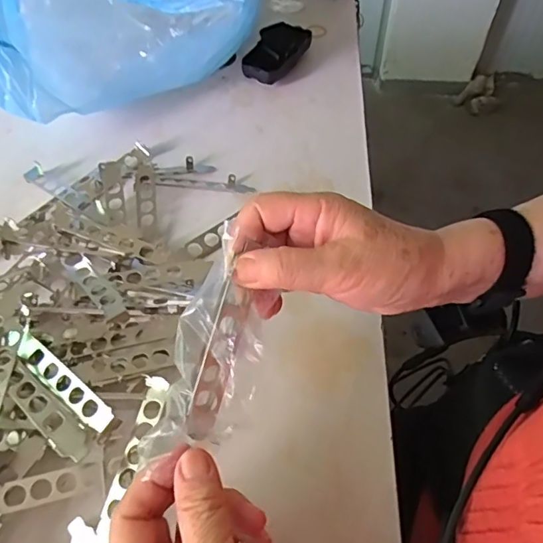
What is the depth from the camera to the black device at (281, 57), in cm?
61.8
